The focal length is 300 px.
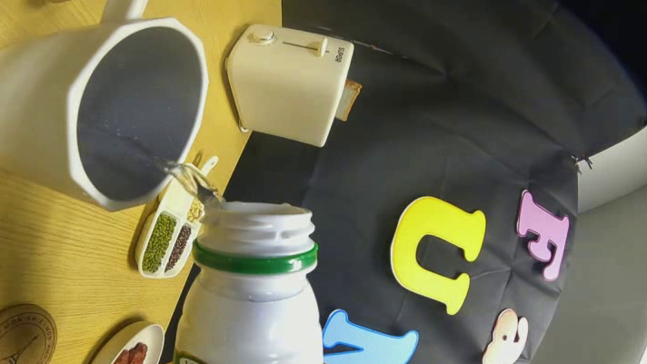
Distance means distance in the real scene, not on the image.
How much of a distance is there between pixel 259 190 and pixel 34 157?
704mm

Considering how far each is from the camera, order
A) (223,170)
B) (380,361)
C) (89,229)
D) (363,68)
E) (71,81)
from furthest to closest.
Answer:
(363,68) → (380,361) → (223,170) → (89,229) → (71,81)

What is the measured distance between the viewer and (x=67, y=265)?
0.572 feet

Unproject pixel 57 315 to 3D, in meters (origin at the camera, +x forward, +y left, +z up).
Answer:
(0.158, 0.232, -0.124)

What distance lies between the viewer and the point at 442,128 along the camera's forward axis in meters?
0.980

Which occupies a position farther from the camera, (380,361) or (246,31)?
(380,361)

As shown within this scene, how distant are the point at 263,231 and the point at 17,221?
0.176 meters

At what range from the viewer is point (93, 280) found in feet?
0.716

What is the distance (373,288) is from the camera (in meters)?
0.739

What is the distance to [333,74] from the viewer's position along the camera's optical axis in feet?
1.259

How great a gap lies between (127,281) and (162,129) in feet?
0.989

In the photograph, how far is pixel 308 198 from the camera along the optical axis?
778 millimetres

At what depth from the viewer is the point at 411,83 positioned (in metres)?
1.018

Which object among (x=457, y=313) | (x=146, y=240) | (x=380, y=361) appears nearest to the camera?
(x=146, y=240)

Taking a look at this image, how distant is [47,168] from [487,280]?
106.9cm

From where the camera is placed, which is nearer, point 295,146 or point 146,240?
point 146,240

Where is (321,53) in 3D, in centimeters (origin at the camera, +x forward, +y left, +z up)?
(38.4, -0.9, 20.8)

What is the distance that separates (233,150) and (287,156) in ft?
0.709

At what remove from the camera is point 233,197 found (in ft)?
2.409

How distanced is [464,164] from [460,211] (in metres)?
0.190

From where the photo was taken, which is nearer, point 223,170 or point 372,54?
point 223,170

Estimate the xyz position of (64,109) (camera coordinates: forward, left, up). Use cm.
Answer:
(5.1, 5.9, 2.6)

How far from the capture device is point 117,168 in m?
0.099
